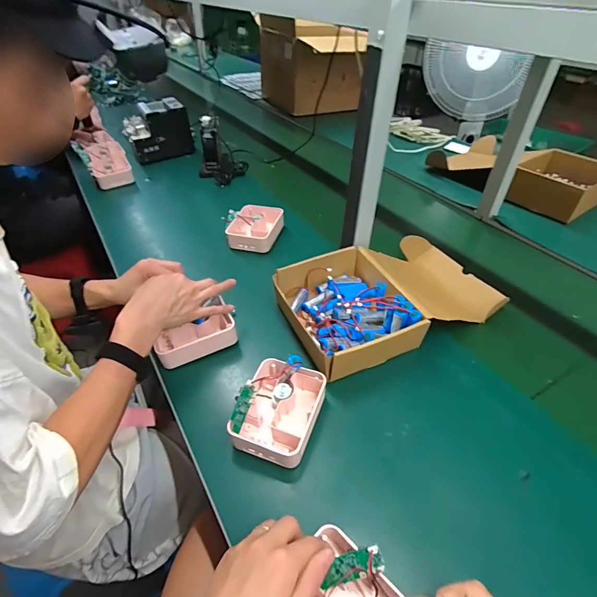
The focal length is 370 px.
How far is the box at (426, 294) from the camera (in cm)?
66.2
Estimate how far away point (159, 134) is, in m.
1.15
